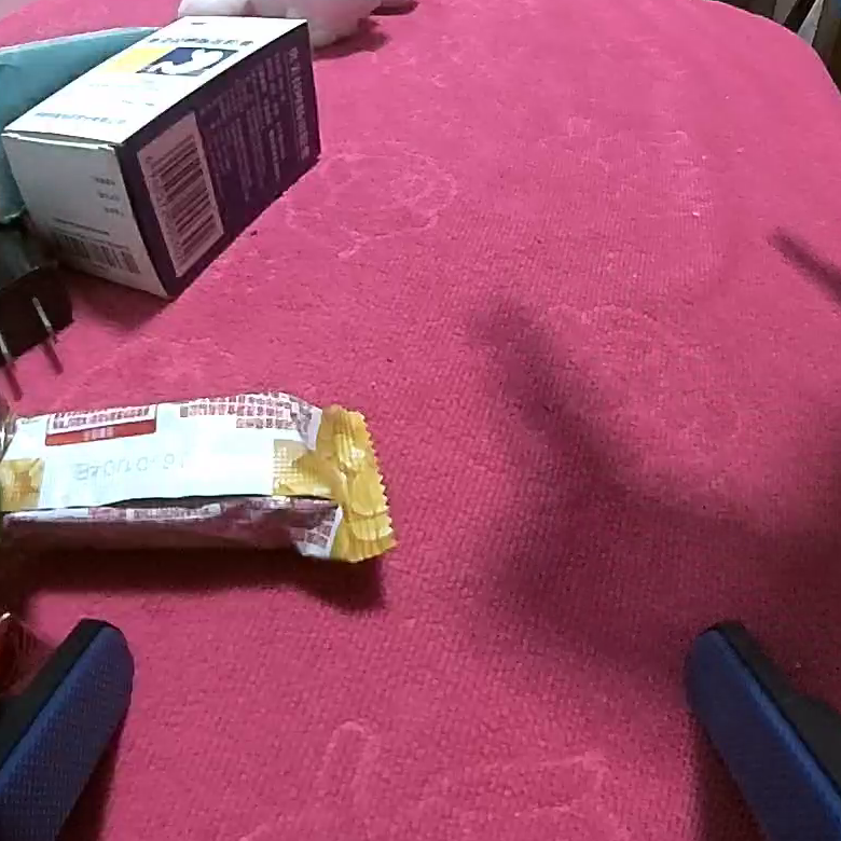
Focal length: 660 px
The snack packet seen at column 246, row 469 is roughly 2.4 cm across.
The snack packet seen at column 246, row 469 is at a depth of 10.0 cm.
